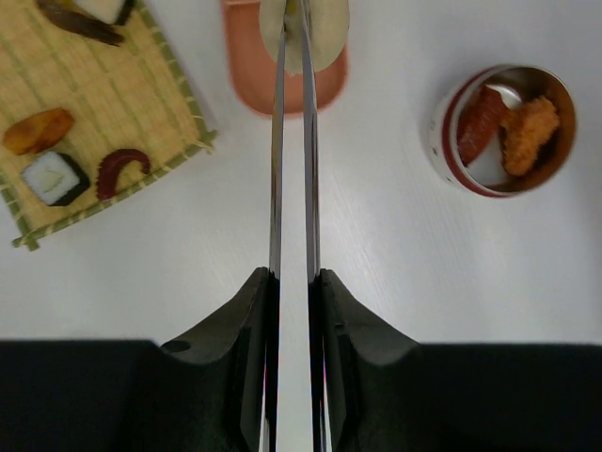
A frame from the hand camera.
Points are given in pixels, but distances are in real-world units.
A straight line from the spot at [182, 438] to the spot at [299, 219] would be 33.3 cm long.
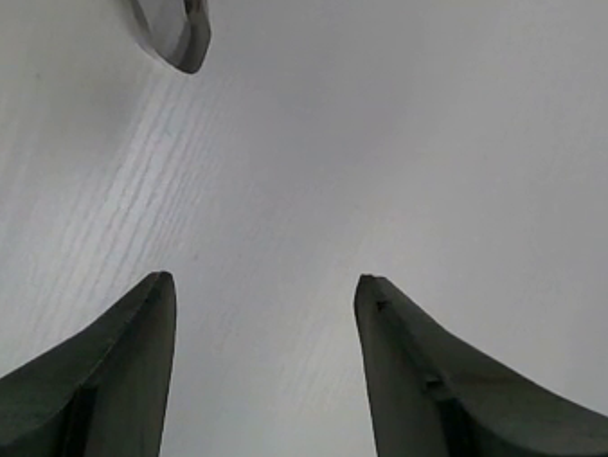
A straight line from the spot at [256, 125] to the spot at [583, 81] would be 16.6 cm long.
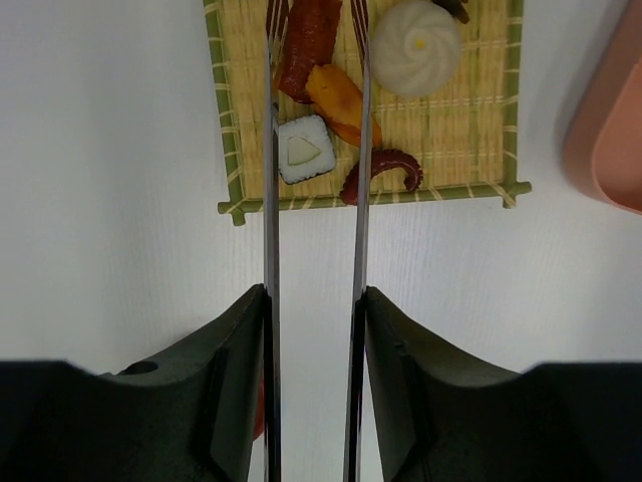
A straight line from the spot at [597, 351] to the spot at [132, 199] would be 41.5 cm long.
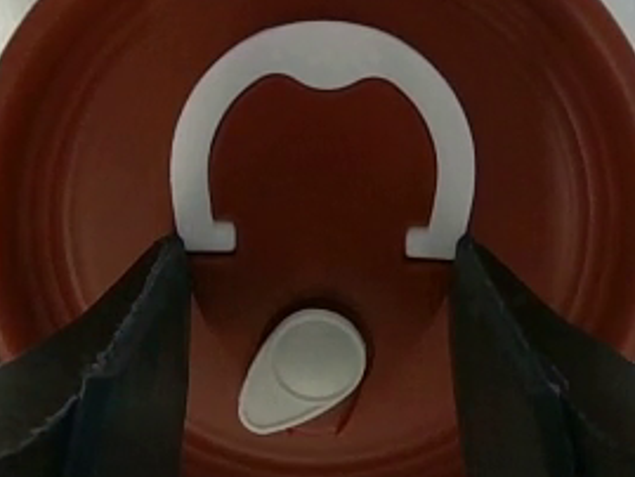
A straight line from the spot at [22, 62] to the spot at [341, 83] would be 5.1 cm long.
